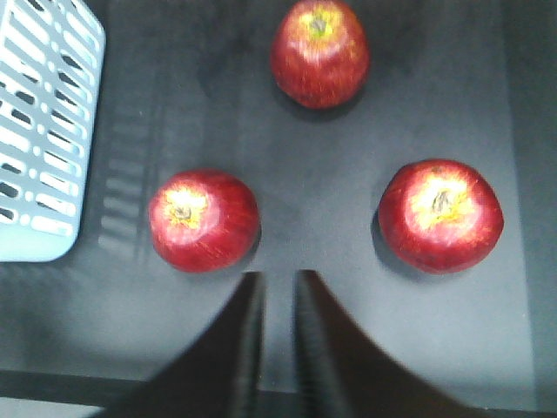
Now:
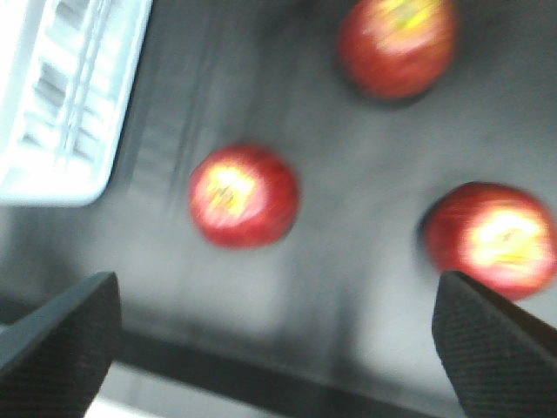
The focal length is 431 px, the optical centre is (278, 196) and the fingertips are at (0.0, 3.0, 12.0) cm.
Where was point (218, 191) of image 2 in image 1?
[175, 209]
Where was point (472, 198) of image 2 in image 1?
[407, 173]
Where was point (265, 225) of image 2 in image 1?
[224, 236]
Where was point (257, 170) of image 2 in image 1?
[207, 186]
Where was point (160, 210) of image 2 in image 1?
[131, 253]
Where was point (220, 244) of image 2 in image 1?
[188, 266]
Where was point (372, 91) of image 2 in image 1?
[308, 99]
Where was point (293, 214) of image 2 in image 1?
[256, 229]
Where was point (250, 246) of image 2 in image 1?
[217, 263]
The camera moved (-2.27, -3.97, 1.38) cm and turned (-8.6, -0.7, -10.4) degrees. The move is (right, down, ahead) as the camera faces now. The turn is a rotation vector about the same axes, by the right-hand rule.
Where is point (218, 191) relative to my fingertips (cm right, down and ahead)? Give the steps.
In image 1: (175, 209)
Lens distortion: small
Without the rotation = (175, 209) rotated by (8.6, 0.7, 10.4) degrees = (185, 126)
Shift in y = 126 − 191 = -65 px
Pixels from centre = 126 − 196 = -70 px
Depth = (focal length × move down − pixels from centre × move ahead) / shift = (431 × (-3.97) − (-70) × 1.38) / (-65) = (-1711.07 − (-96.6)) / (-65) = -1614.47 / (-65) = 24.8 cm
Right of the camera = (x − centre x) × depth / focal length = (218 − 278) × 24.8 / 431 = -3.5 cm
Down from the camera = (y − centre y) × depth / focal length = (191 − 196) × 24.8 / 431 = -0.3 cm
From the fingertips = (right, down, depth) − fingertips = (-3.5, -0.3, 24.8) − (0.0, 3.0, 12.0) = (-3.5, -3.3, 12.8) cm
Would closing now pinch that exact spot? no
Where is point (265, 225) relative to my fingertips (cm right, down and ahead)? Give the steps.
In image 1: (224, 236)
Lens distortion: small
Without the rotation = (224, 236) rotated by (8.6, 0.7, 10.4) degrees = (229, 162)
Shift in y = 162 − 225 = -63 px
Pixels from centre = 162 − 196 = -34 px
Depth = (focal length × move down − pixels from centre × move ahead) / shift = (431 × (-3.97) − (-34) × 1.38) / (-63) = (-1711.07 − (-46.92)) / (-63) = -1664.15 / (-63) = 26.4 cm
Right of the camera = (x − centre x) × depth / focal length = (265 − 278) × 26.4 / 431 = -0.8 cm
Down from the camera = (y − centre y) × depth / focal length = (225 − 196) × 26.4 / 431 = 1.8 cm
From the fingertips = (right, down, depth) − fingertips = (-0.8, 1.8, 26.4) − (0.0, 3.0, 12.0) = (-0.8, -1.2, 14.4) cm
Would closing now pinch that exact spot? no
